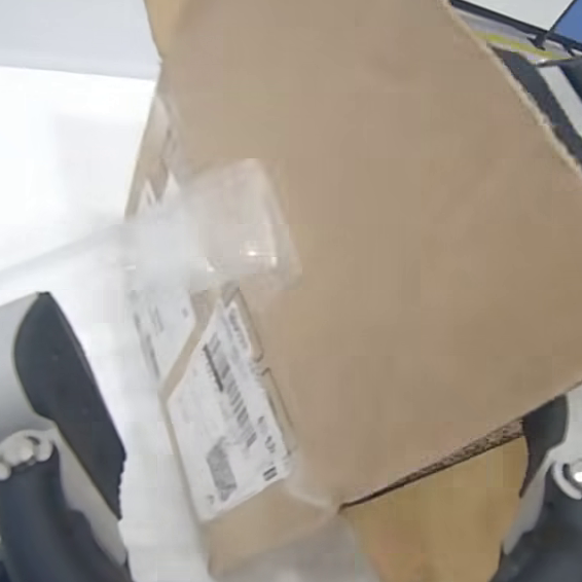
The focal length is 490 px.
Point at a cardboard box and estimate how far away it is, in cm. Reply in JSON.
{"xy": [465, 282], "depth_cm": 11.1}
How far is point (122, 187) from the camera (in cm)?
40.5
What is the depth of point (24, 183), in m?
0.37
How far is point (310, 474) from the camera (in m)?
0.17
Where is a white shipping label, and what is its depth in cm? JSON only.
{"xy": [222, 417], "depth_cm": 22.9}
